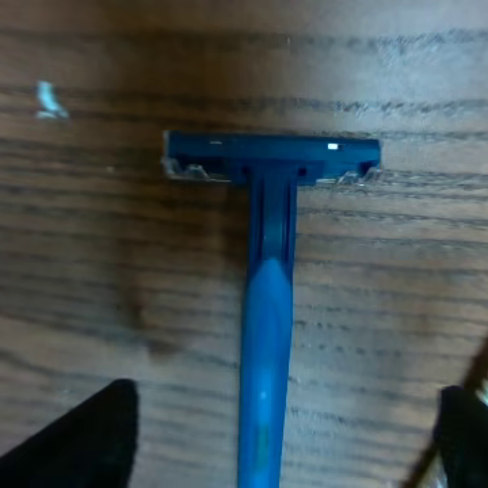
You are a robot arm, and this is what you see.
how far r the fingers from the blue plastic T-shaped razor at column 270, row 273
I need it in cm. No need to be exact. around 3 cm
